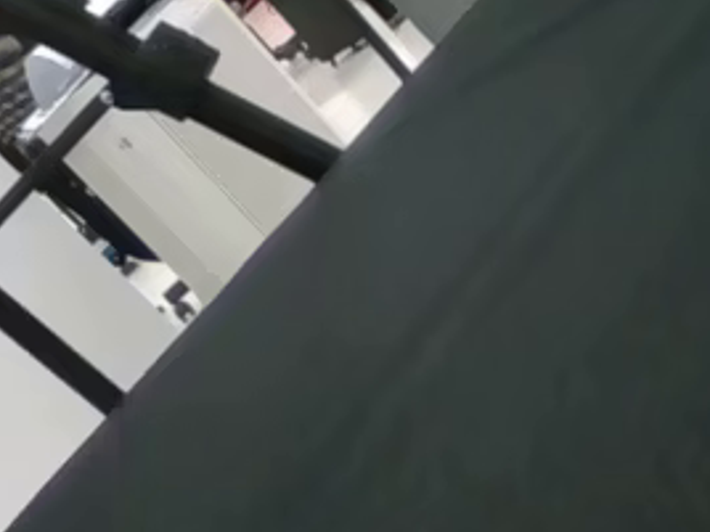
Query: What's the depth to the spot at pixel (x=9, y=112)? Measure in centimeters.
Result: Close to 332.2 centimeters.
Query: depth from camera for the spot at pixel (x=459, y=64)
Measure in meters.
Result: It's 0.673 meters away.
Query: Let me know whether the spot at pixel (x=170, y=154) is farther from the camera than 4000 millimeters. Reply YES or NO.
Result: NO
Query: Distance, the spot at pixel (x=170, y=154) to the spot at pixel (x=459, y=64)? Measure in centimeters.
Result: It comes to 239.2 centimeters.
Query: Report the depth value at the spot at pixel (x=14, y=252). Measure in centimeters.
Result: The depth is 295.6 centimeters.
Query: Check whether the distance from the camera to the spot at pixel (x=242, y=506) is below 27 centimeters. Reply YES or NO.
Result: NO
